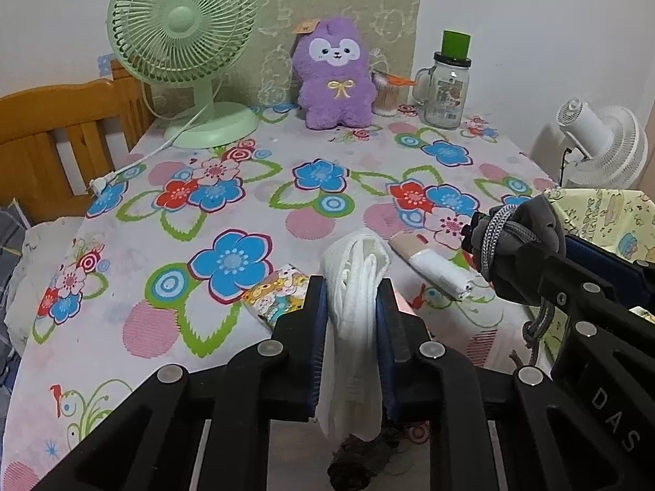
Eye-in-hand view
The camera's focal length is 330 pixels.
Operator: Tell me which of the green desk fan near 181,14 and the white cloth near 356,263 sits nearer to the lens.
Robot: white cloth
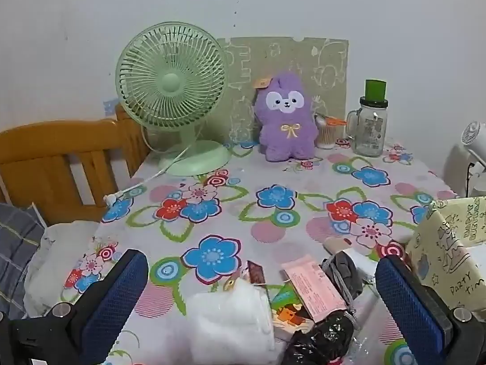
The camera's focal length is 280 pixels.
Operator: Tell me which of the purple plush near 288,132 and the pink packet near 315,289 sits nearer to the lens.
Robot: pink packet
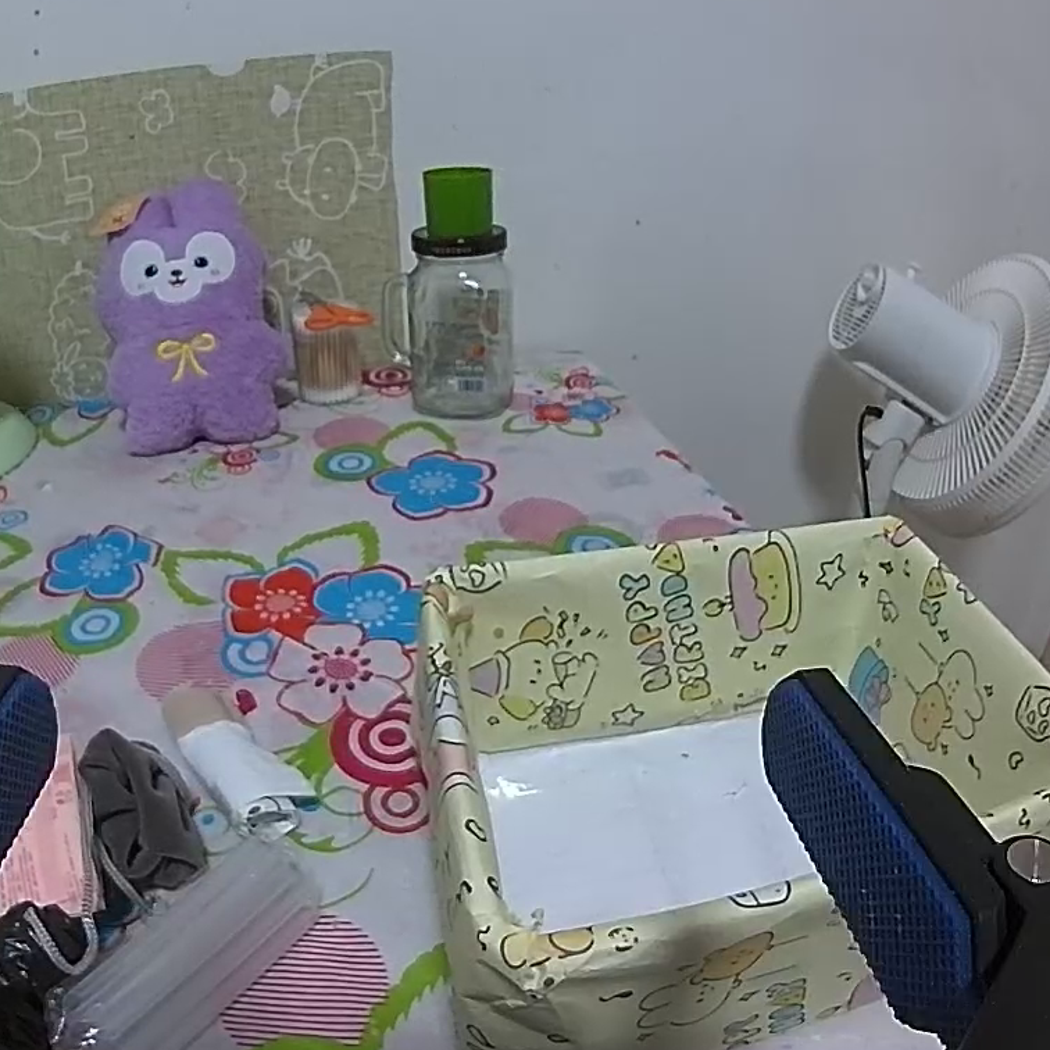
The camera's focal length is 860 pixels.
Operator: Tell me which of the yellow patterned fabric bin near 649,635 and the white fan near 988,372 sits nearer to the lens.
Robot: yellow patterned fabric bin
